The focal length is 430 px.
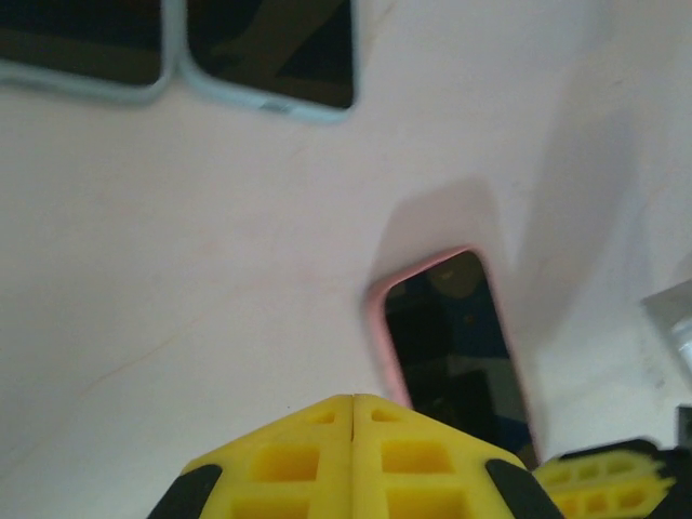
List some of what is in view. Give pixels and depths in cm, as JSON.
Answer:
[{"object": "dark phone", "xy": [454, 346], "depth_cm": 19.8}]

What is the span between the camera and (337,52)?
17.3 cm

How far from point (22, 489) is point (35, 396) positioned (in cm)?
2.4

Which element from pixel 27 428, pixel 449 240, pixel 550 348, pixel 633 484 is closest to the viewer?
pixel 27 428

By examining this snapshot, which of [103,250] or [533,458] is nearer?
[103,250]

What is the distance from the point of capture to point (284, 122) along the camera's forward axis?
0.551 feet

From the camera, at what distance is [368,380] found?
0.178 m

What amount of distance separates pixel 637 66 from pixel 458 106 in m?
0.244

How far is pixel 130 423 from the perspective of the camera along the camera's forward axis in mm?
129

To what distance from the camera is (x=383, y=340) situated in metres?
0.183

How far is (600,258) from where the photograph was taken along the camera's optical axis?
0.294 metres

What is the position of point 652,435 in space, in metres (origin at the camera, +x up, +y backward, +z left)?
(-0.131, -0.313, -0.227)

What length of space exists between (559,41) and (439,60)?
0.426 ft

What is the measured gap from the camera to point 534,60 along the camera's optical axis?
0.892ft

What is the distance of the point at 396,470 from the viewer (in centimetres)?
7.2

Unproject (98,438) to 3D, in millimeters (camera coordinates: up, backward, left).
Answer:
(-53, -124, 73)

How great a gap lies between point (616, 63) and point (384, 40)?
0.247 meters
